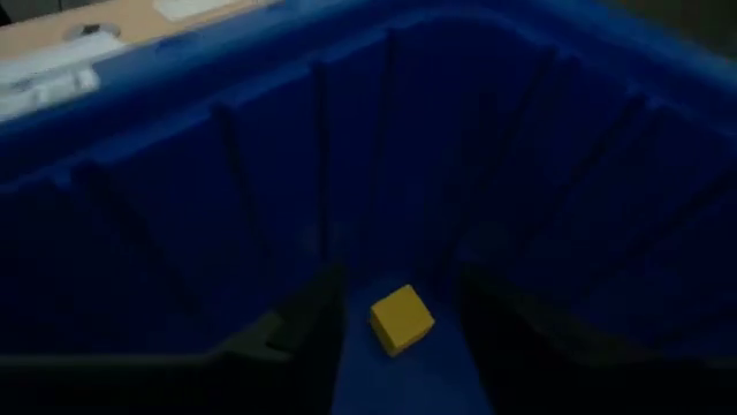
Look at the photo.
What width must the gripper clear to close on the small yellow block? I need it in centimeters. 3.7 cm
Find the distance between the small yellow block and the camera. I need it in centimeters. 23.6 cm
